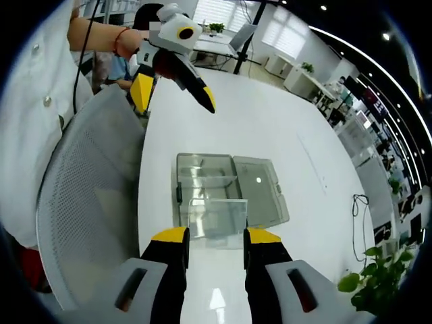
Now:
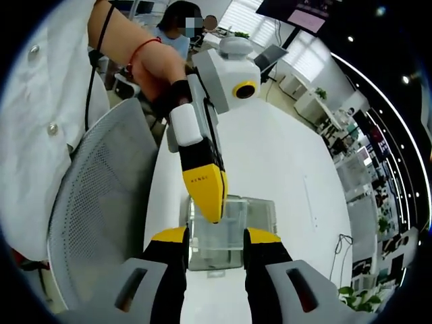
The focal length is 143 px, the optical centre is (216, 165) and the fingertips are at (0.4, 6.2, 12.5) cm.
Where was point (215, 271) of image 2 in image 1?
[216, 238]
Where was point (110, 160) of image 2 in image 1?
[97, 139]
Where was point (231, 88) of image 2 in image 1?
[175, 35]
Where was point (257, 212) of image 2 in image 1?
[254, 172]
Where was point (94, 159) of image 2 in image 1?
[83, 137]
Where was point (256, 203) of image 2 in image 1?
[252, 163]
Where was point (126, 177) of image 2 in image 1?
[115, 157]
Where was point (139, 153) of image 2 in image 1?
[126, 135]
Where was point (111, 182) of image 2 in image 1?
[100, 159]
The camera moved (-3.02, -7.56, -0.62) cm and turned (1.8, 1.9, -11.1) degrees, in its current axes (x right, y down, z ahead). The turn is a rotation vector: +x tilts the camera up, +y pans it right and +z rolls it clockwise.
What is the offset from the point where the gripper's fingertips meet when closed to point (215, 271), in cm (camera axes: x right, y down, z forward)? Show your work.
Same point in image 1: (216, 238)
Lens distortion: too large to triangulate
Depth by eye ~ 21.1 cm
Right of the camera ~ -0.1 cm
Down from the camera ~ 19.5 cm
Offset = (right, down, depth) - fingertips = (-0.1, 19.5, 21.1) - (0.4, 6.2, 12.5) = (-0.5, 13.3, 8.6) cm
Would the fingertips close on that exact spot? no
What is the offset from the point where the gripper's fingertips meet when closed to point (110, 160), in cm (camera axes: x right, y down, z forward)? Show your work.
Same point in image 1: (97, 139)
Lens distortion: too large to triangulate
Depth by eye ~ 19.5 cm
Right of the camera ~ -18.1 cm
Down from the camera ~ -0.7 cm
Offset = (right, down, depth) - fingertips = (-18.1, -0.7, 19.5) - (0.4, 6.2, 12.5) = (-18.5, -6.9, 7.0) cm
Would the fingertips close on that exact spot? no
